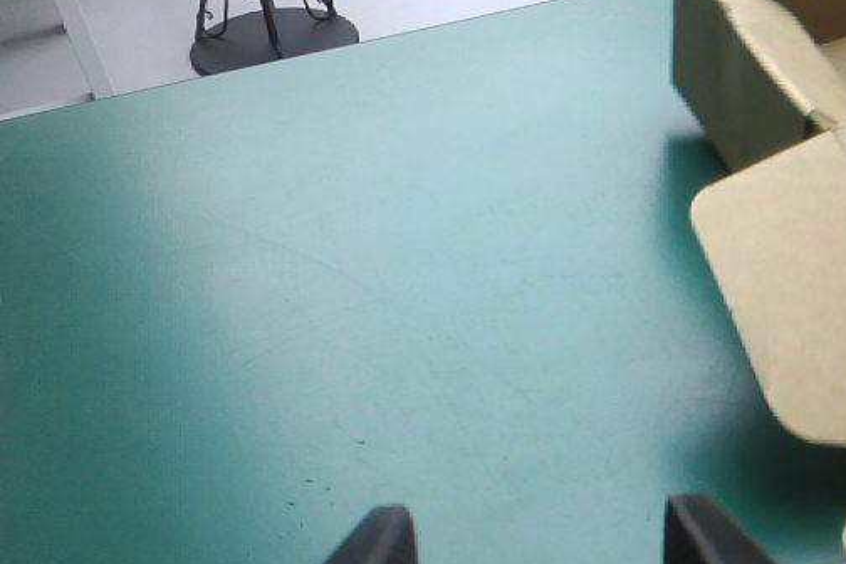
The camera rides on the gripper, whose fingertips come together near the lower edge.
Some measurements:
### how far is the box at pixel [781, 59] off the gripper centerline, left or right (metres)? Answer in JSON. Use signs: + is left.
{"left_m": -0.134}

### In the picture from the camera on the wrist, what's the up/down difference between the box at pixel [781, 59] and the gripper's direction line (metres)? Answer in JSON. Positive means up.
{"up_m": 0.055}

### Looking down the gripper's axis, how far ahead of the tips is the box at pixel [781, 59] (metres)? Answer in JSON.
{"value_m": 0.362}

